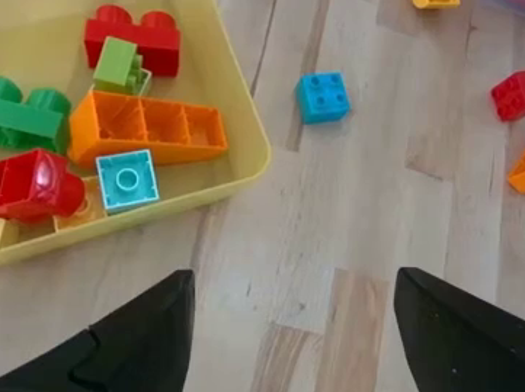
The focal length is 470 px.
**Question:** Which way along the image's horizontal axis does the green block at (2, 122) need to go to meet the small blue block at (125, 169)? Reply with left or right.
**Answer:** right

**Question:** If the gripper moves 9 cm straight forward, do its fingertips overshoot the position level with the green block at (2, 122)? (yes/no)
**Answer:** no

